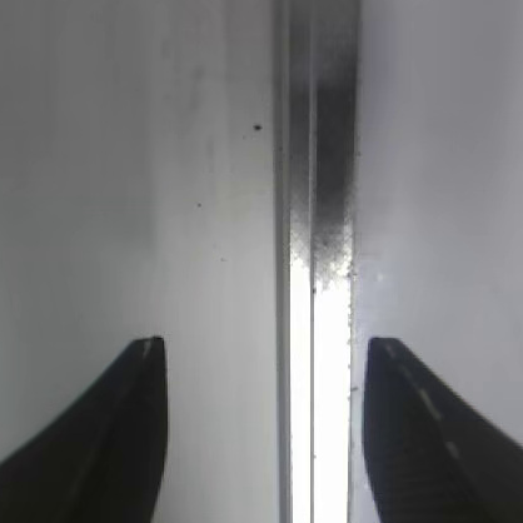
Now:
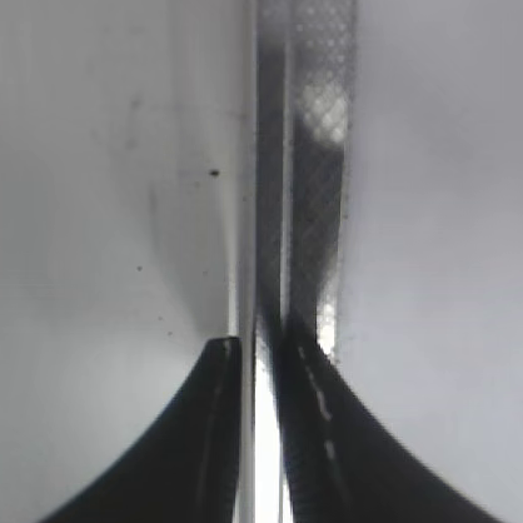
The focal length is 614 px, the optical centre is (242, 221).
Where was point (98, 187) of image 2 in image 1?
[170, 137]
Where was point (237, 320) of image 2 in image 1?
[274, 246]
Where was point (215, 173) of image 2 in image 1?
[258, 127]
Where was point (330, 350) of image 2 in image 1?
[349, 269]
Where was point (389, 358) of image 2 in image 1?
[396, 276]
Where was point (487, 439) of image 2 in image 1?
[479, 348]
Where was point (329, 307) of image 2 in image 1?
[347, 232]
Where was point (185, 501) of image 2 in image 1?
on the gripper
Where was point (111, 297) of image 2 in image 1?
[177, 226]
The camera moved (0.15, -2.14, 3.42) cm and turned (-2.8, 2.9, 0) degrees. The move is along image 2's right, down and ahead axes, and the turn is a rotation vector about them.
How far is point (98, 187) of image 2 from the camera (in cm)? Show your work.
In image 1: (170, 137)
Lens distortion: small
Without the rotation = (170, 137) rotated by (2.8, -2.9, 0) degrees = (138, 105)
Shift in y = 105 - 187 = -82 px
Pixels from centre = 105 - 221 = -116 px
Depth = (focal length * move down - pixels from centre * move ahead) / shift = (614 * (-2.14) - (-116) * 3.42) / (-82) = (-1313.96 - (-396.72)) / (-82) = -917.24 / (-82) = 11.2 cm
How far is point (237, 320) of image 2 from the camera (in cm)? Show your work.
In image 1: (274, 246)
Lens distortion: small
Without the rotation = (274, 246) rotated by (2.8, -2.9, 0) degrees = (243, 216)
Shift in y = 216 - 320 = -104 px
Pixels from centre = 216 - 221 = -5 px
Depth = (focal length * move down - pixels from centre * move ahead) / shift = (614 * (-2.14) - (-5) * 3.42) / (-104) = (-1313.96 - (-17.1)) / (-104) = -1296.86 / (-104) = 12.5 cm
